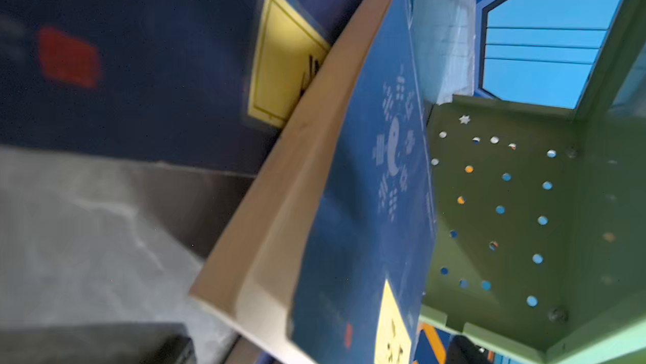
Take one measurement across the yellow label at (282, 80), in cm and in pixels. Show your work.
Real span ≈ 3.0 cm
Edges: (272, 124), (299, 14)
Span in pixels = √((299 − 272)² + (124 − 14)²) = 113 px
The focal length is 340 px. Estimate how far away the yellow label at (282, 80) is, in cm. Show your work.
Depth = focal length × real span ÷ span in pixels = 340 × 3.0 ÷ 113 = 9.0 cm
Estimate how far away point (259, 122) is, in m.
0.084
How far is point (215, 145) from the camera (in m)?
0.071
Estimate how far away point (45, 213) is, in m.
0.059
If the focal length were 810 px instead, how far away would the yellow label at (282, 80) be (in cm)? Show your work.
Depth = focal length × real span ÷ span in pixels = 810 × 3.0 ÷ 113 = 21.5 cm
